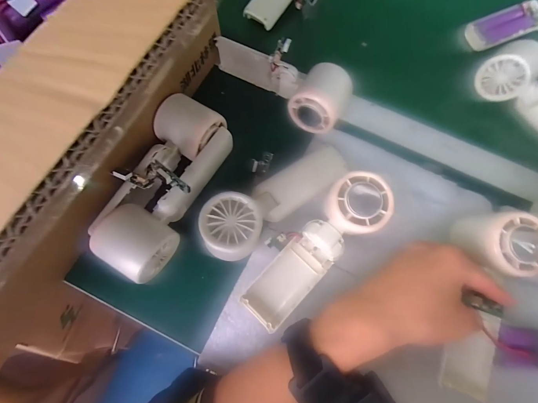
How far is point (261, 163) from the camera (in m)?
0.280
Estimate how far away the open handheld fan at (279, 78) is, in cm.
30.4
